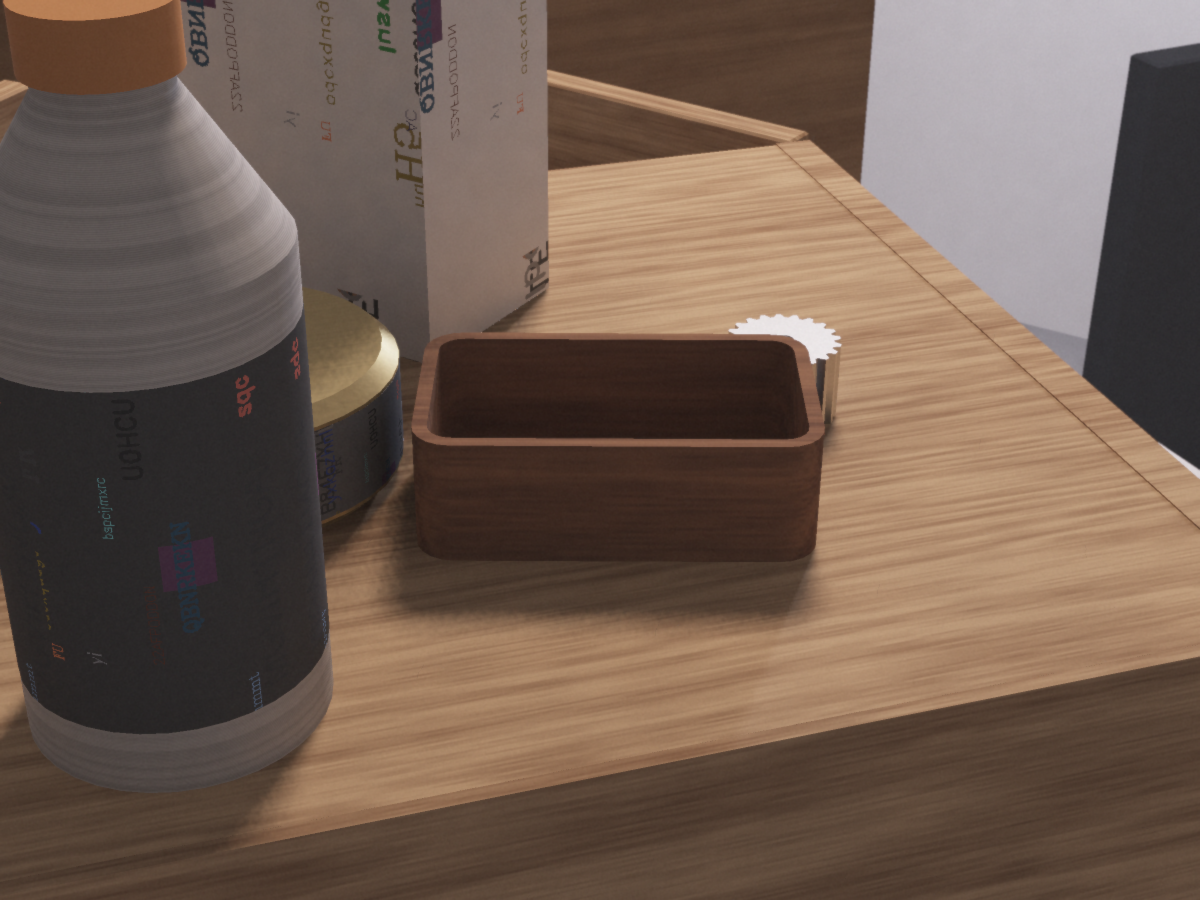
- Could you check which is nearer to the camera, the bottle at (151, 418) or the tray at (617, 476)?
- the bottle
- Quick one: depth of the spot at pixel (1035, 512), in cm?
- about 47.2 centimeters
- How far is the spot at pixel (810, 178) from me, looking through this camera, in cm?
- about 66.6 centimeters
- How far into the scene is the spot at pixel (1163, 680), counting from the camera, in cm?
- about 42.0 centimeters
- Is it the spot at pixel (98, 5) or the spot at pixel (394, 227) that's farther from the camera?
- the spot at pixel (394, 227)
